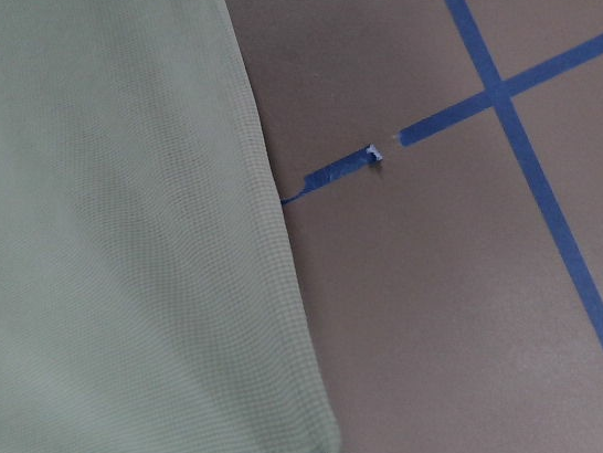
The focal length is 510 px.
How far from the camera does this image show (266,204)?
0.220 metres

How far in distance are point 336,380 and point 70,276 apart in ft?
0.543

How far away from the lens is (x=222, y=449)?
0.215 meters

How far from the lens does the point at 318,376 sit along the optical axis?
174 millimetres

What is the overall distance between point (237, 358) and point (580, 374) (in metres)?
0.203

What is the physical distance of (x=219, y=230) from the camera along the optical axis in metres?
0.243

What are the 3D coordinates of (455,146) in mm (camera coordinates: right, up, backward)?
(87, 45, -291)

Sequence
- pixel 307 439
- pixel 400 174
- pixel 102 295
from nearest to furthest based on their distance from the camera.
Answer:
pixel 307 439 < pixel 102 295 < pixel 400 174

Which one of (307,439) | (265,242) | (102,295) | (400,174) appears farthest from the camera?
(400,174)

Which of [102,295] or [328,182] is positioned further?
[328,182]

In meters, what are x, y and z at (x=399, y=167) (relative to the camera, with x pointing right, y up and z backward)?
(0.056, 0.034, -0.295)

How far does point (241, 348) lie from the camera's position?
211 mm

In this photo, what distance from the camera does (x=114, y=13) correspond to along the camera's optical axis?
0.296 metres

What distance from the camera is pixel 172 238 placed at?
26.1cm

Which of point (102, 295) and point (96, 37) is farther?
point (96, 37)

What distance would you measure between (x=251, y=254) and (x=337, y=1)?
166 millimetres

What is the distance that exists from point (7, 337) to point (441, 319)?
256 mm

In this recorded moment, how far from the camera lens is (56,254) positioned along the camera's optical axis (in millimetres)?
290

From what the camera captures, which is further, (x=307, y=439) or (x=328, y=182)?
(x=328, y=182)

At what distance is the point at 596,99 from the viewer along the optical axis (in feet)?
0.921

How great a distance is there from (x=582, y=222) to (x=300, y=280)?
16.1cm

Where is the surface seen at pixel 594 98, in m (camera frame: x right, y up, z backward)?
(0.160, 0.070, -0.281)

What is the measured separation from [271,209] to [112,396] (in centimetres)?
14.1
